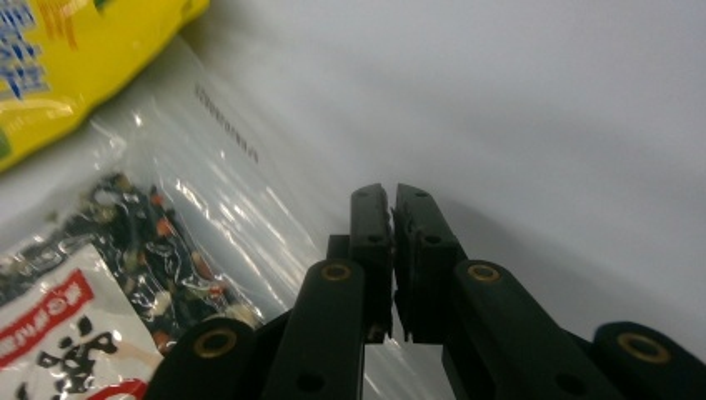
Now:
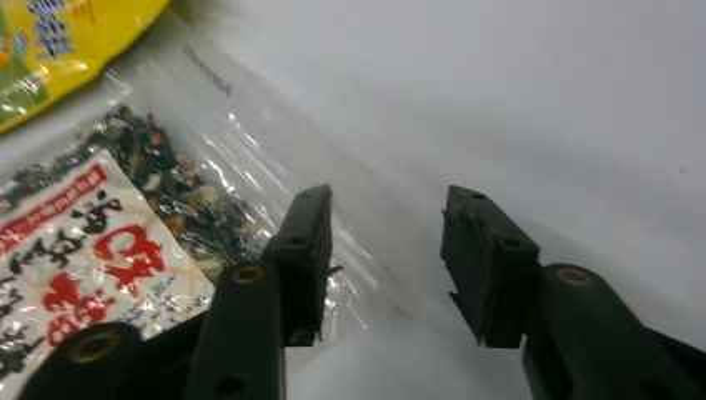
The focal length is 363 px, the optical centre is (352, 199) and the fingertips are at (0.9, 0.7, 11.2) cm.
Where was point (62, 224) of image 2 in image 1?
[25, 375]
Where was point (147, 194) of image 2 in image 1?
[152, 323]
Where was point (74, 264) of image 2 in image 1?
out of view
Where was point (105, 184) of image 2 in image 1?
[91, 305]
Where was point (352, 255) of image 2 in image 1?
out of view
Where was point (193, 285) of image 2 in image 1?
out of view
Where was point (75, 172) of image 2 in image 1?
[47, 282]
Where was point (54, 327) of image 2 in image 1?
out of view
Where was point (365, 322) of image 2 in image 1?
out of view
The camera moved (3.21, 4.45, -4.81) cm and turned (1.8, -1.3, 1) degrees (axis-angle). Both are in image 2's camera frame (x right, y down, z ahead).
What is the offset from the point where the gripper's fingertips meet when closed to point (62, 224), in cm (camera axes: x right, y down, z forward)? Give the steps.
In image 1: (25, 375)
Lens distortion: small
With the camera's turn undone = (25, 375) rotated by (-1.8, 1.3, -1) degrees = (38, 391)
Disparity in y = 391 − 224 = 167 px
Pixels from centre = 391 − 199 = 192 px
Depth = (focal length × move down − pixels from centre × move ahead) / disparity = (363 × 4.45 − 192 × (-4.81)) / 167 = (1615.35 − (-923.52)) / 167 = 2538.87 / 167 = 15.2 cm
Right of the camera ≈ -12.3 cm
Down from the camera ≈ 1.0 cm
From the fingertips = (right, down, depth) − fingertips = (-12.3, 1.0, 15.2) − (0.9, 0.7, 11.2) = (-13.2, 0.3, 4.0) cm
Between the fingers? no
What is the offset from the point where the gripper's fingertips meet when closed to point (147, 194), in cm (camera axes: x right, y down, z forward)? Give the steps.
In image 1: (152, 323)
Lens distortion: small
With the camera's turn undone = (152, 323) rotated by (-1.8, 1.3, -1) degrees = (163, 338)
Disparity in y = 338 − 194 = 144 px
Pixels from centre = 338 − 199 = 139 px
Depth = (focal length × move down − pixels from centre × move ahead) / disparity = (363 × 4.45 − 139 × (-4.81)) / 144 = (1615.35 − (-668.59)) / 144 = 2283.94 / 144 = 15.9 cm
Right of the camera = (x − centre x) × depth / focal length = (147 − 352) × 15.9 / 363 = -9.0 cm
Down from the camera = (y − centre y) × depth / focal length = (194 − 199) × 15.9 / 363 = -0.2 cm
From the fingertips = (right, down, depth) − fingertips = (-9.0, -0.2, 15.9) − (0.9, 0.7, 11.2) = (-9.9, -0.9, 4.7) cm
Between the fingers? no
